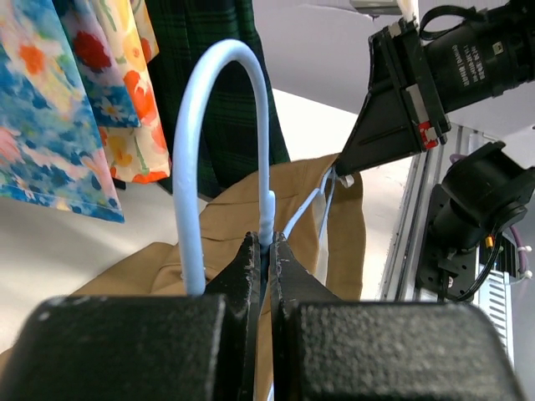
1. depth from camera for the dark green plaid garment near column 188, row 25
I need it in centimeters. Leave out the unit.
30.0
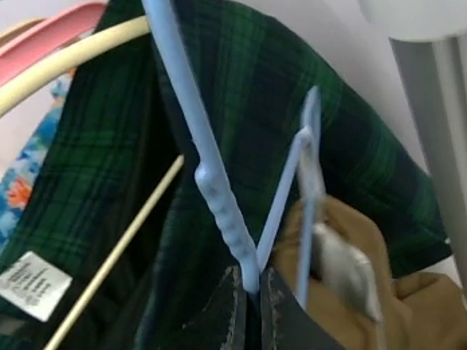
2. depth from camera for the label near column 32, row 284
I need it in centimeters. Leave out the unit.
28.9
